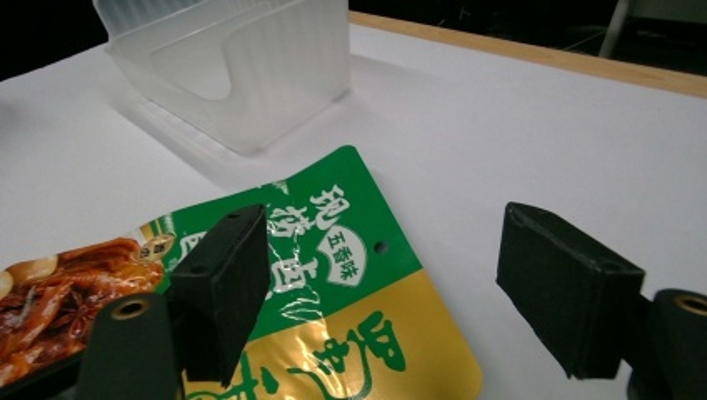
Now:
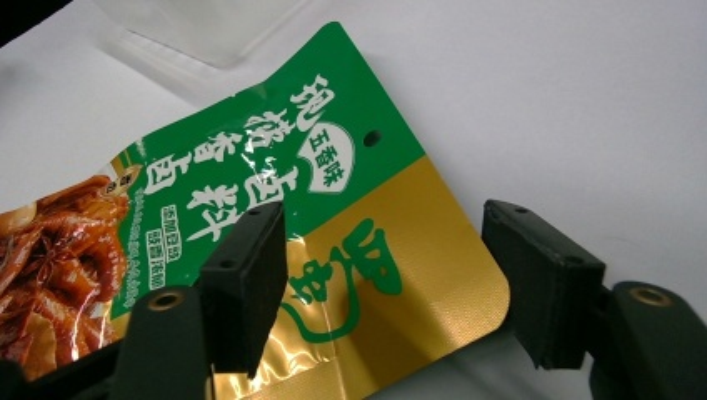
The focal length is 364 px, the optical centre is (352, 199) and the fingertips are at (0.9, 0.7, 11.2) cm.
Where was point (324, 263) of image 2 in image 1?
[342, 342]
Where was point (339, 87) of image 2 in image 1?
[353, 199]
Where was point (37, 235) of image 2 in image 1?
[66, 290]
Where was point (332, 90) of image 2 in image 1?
[347, 200]
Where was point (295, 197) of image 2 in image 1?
[316, 284]
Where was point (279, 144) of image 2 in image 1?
[300, 236]
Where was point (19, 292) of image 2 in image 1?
[50, 344]
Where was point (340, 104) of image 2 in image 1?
[354, 213]
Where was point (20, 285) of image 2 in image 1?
[51, 337]
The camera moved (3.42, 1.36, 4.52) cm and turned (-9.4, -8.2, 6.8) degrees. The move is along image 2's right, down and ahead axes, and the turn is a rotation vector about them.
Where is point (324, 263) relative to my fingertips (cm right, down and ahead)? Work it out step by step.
Match in image 1: (342, 342)
Lens distortion: small
Corrected for the turn = (342, 342) rotated by (9.4, 8.2, -6.8) degrees = (406, 275)
Disparity in x = 406 - 324 = 82 px
Pixels from centre = 406 - 352 = 54 px
Depth = (focal length × move right - pixels from centre × move ahead) / disparity = (364 × 3.42 - 54 × 4.52) / 82 = (1244.88 - 244.08) / 82 = 1000.8 / 82 = 12.2 cm
Right of the camera = (x - centre x) × depth / focal length = (324 - 352) × 12.2 / 364 = -0.9 cm
Down from the camera = (y - centre y) × depth / focal length = (263 - 199) × 12.2 / 364 = 2.1 cm
Offset = (right, down, depth) - fingertips = (-0.9, 2.1, 12.2) - (0.9, 0.7, 11.2) = (-1.8, 1.4, 1.0) cm
Would the fingertips close on that exact spot? maybe
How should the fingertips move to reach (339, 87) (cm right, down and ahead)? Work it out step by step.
Match in image 1: (353, 199)
Lens distortion: small
Corrected for the turn = (353, 199) rotated by (9.4, 8.2, -6.8) degrees = (402, 135)
Disparity in x = 402 - 339 = 63 px
Pixels from centre = 402 - 352 = 50 px
Depth = (focal length × move right - pixels from centre × move ahead) / disparity = (364 × 3.42 - 50 × 4.52) / 63 = (1244.88 - 226) / 63 = 1018.88 / 63 = 16.2 cm
Right of the camera = (x - centre x) × depth / focal length = (339 - 352) × 16.2 / 364 = -0.6 cm
Down from the camera = (y - centre y) × depth / focal length = (87 - 199) × 16.2 / 364 = -5.0 cm
Offset = (right, down, depth) - fingertips = (-0.6, -5.0, 16.2) - (0.9, 0.7, 11.2) = (-1.5, -5.7, 5.0) cm
Would the fingertips close on that exact spot? no
